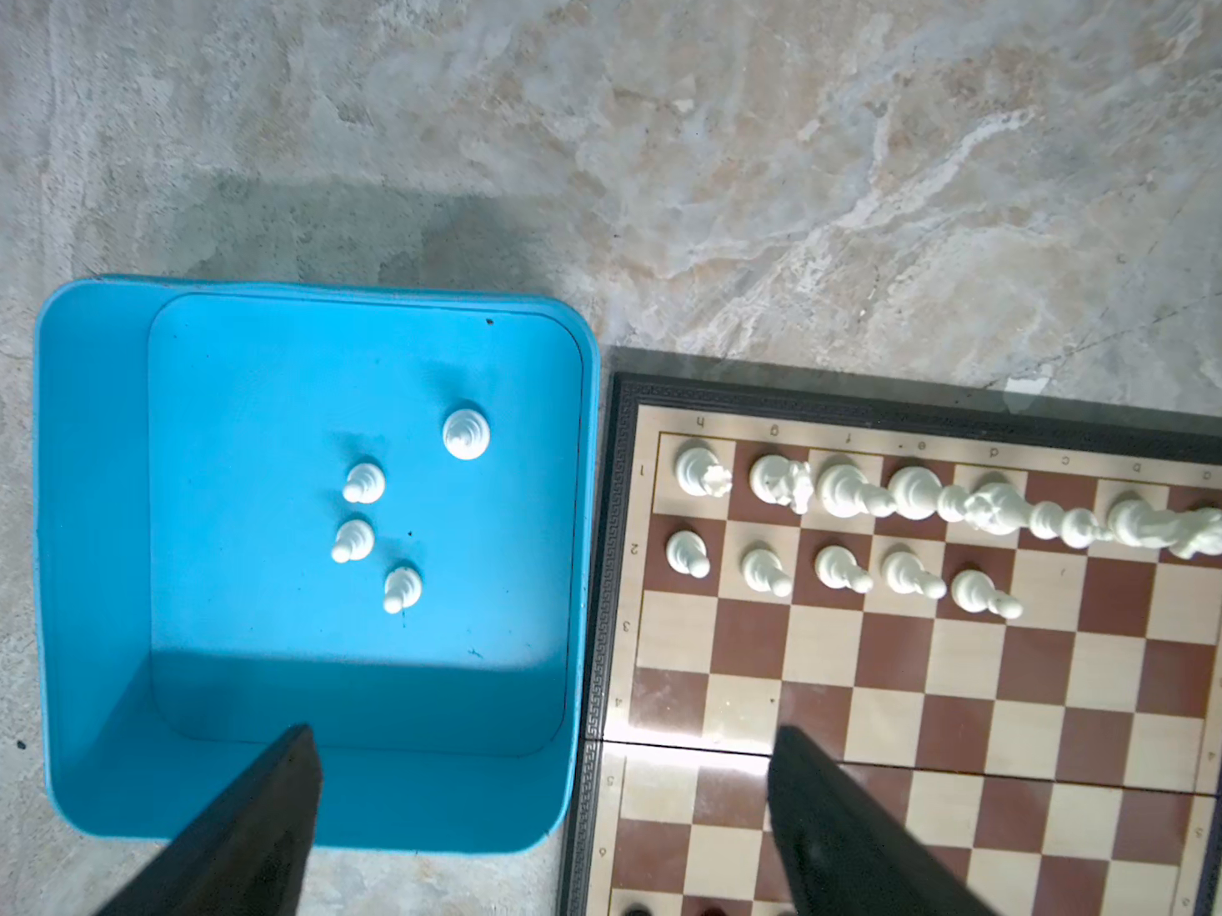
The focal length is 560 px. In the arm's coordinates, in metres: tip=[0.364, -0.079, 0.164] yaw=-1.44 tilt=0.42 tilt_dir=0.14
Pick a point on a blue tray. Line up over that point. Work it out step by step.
Blue tray: pixel (99, 523)
Going straight down, the gripper lands at: (538, 538)
Gap right in the picture ≈ -0.165 m
Gap up in the picture ≈ 0.015 m
Picture right, in the arm's axes = (cos(yaw), sin(yaw)) = (cos(-1.44), sin(-1.44)) = (0.130, -0.991)
Picture up, in the arm's axes = (-sin(yaw), cos(yaw)) = (0.991, 0.130)
Move = gap right * picture right + gap up * picture up = -0.165 * (0.130, -0.991) + 0.015 * (0.991, 0.130) = (-0.007, 0.165) m
Goal = tip + move = (0.364, -0.079) + (-0.007, 0.165) = (0.357, 0.086) m
Distance to move = sqrt((-0.007)^2 + 0.165^2) = 0.165 m
Already lined up (within 0.02 m)? 0.165 >= 0.02, so no
